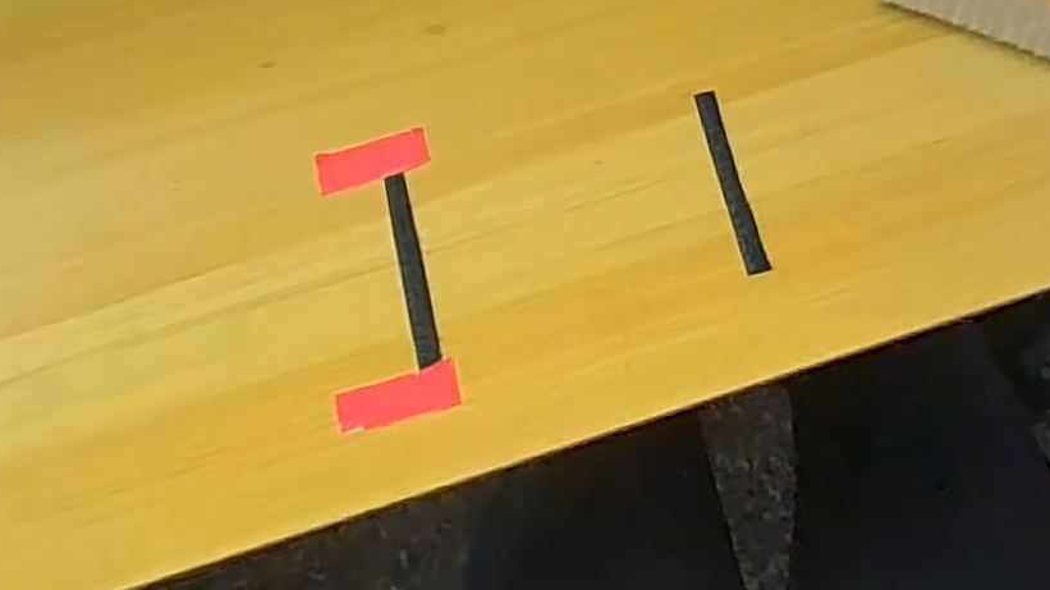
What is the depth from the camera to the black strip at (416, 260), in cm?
38.6
